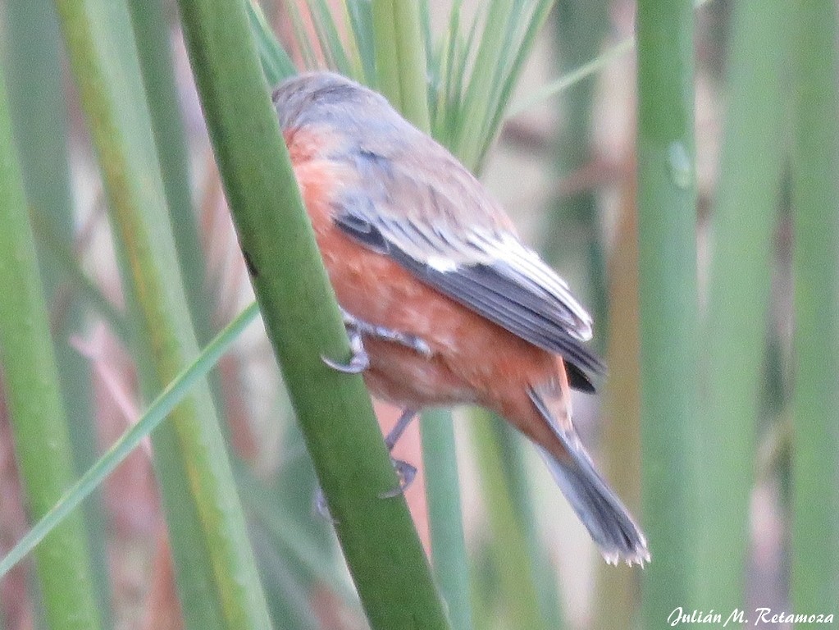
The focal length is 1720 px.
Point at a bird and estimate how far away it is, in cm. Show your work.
Pixel: (443, 289)
Edges: (292, 77), (648, 560)
Size in pixels = √((648 − 292)² + (560 − 77)²) = 600 px
Real size ≈ 9.7 cm
Distance from the camera = focal length × real size / size in pixels = 1720 × 9.7 / 600 = 27.8 cm
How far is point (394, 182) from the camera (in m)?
0.294
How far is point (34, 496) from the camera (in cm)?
22.3
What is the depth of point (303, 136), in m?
0.314
